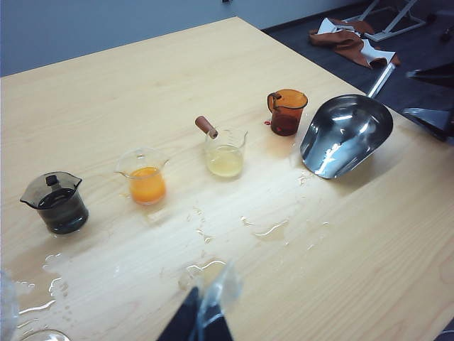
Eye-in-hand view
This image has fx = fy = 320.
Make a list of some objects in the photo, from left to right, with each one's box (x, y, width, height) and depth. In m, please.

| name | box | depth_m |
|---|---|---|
| black glass pitcher | [20, 171, 69, 63] | 0.391 |
| glass cup with orange liquid | [116, 147, 52, 58] | 0.442 |
| clear glass container | [204, 127, 44, 51] | 0.497 |
| amber glass pitcher | [267, 90, 41, 46] | 0.526 |
| metal scoop | [300, 63, 95, 116] | 0.543 |

